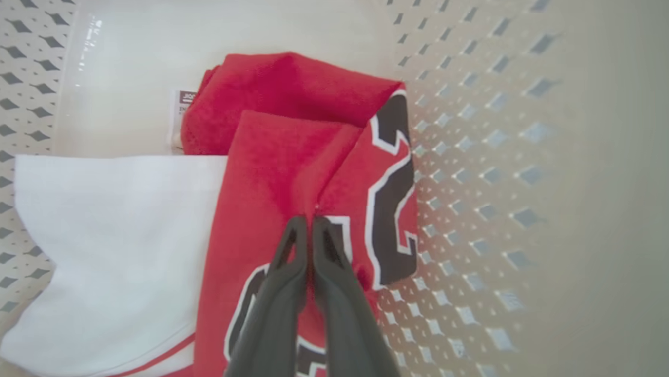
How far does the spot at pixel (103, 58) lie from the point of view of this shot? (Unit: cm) 16.1cm
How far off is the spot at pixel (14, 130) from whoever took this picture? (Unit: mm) 133mm
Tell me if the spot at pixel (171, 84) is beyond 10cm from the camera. yep
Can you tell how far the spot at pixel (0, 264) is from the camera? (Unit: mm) 132mm
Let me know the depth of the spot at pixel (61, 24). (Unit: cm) 13.4cm
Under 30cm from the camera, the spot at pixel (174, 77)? yep
